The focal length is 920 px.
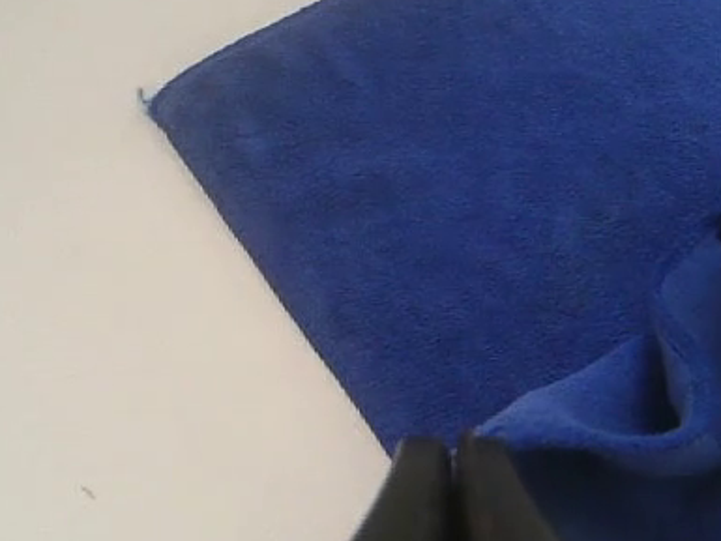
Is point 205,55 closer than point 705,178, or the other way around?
point 705,178

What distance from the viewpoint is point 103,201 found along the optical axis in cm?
37.8

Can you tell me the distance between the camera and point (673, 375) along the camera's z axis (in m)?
0.301

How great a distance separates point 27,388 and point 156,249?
67 millimetres

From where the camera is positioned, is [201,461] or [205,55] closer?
[201,461]

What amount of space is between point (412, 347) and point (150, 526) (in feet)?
0.347

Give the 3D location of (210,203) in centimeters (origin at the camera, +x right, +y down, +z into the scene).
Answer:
(-5.9, -2.7, 37.3)

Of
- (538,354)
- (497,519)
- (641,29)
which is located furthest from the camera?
(641,29)

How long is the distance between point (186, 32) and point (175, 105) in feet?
0.136

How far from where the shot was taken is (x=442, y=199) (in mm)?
353

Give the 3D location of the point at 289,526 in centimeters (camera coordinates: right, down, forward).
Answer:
(-2.3, 8.5, 31.0)

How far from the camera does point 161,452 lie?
0.327m

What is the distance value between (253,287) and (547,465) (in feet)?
0.424

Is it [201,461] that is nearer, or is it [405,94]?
[201,461]

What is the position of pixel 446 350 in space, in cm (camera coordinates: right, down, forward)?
(3.1, 2.9, 32.6)

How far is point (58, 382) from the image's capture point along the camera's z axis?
34.3 centimetres

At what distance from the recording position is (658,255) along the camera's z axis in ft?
1.077

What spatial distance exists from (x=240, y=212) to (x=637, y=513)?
0.184 m

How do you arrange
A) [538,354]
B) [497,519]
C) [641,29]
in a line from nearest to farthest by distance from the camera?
[497,519] < [538,354] < [641,29]

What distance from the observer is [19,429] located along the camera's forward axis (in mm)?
336

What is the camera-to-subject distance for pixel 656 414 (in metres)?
0.299

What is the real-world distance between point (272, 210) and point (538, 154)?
0.348ft

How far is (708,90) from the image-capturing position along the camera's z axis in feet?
1.171
